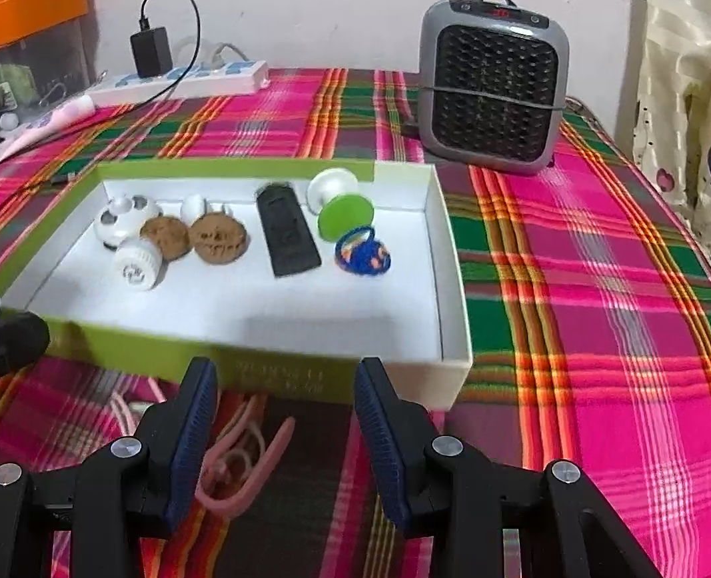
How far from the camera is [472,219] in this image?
27.0 cm

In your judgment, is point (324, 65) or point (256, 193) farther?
point (324, 65)

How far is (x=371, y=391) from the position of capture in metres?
0.101

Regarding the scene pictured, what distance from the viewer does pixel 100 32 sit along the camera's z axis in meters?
0.507

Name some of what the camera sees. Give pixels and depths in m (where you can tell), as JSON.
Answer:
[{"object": "green-rimmed white tray", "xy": [452, 311], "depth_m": 0.182}, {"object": "panda-faced ball", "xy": [120, 216], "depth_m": 0.226}, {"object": "green-and-white spool", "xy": [342, 209], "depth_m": 0.224}, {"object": "orange bin", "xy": [12, 12], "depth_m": 0.307}, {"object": "grey heater", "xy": [495, 84], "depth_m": 0.266}, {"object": "blue ring toy", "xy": [364, 252]}]

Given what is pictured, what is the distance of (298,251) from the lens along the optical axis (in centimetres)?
21.0

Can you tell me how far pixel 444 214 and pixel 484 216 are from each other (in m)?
0.076

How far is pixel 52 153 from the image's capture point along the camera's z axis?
34.0cm

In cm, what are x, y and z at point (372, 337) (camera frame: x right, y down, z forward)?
(0.8, 2.3, 19.6)

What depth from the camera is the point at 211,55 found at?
17.40 inches

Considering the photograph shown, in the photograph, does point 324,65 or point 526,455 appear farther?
point 324,65

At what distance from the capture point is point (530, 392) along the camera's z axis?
0.582 feet

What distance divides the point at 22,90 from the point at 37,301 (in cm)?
47.2

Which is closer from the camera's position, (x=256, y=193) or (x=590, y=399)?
(x=590, y=399)

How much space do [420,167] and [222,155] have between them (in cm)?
17.6

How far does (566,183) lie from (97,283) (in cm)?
36.7

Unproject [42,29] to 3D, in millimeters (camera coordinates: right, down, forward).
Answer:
(-432, -377, 369)

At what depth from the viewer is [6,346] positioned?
0.100 metres
